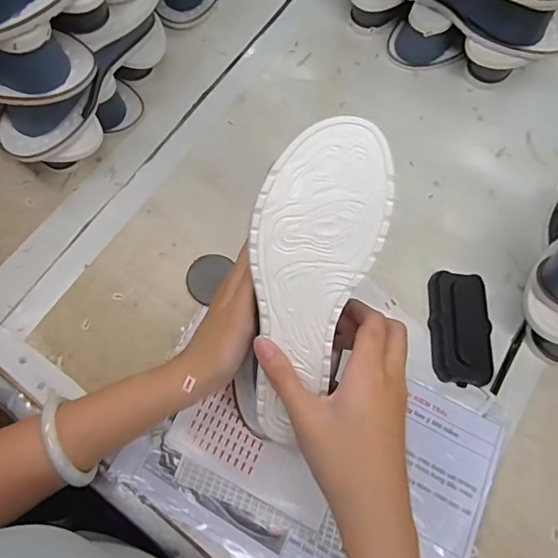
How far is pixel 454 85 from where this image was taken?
0.636 meters

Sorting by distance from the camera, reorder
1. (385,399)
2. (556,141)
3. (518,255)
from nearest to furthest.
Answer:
(385,399), (518,255), (556,141)

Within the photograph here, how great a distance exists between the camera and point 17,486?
0.379m

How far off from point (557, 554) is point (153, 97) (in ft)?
1.990

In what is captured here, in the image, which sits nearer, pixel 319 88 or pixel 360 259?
pixel 360 259

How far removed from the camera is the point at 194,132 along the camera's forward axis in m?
0.575

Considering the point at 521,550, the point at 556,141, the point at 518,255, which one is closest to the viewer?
the point at 521,550

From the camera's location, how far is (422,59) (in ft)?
2.094

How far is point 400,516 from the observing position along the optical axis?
32.6 centimetres

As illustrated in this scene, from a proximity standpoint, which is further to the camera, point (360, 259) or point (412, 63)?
point (412, 63)

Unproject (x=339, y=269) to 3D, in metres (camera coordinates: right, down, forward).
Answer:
(0.038, -0.008, 0.351)

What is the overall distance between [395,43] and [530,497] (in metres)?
0.521

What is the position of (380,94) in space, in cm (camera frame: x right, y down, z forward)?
(12.2, -23.6, 62.3)

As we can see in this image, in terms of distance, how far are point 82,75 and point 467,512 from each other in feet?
1.678

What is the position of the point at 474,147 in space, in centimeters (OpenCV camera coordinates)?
(22.2, -15.9, 60.8)

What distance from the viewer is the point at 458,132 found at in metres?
0.616

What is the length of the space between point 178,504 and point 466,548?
0.793 ft

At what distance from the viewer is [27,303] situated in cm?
47.9

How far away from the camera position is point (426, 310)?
531 millimetres

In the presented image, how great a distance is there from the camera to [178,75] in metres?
0.593

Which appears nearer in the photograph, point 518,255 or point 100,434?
point 100,434

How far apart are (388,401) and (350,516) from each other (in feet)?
0.240

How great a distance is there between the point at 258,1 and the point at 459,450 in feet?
1.954
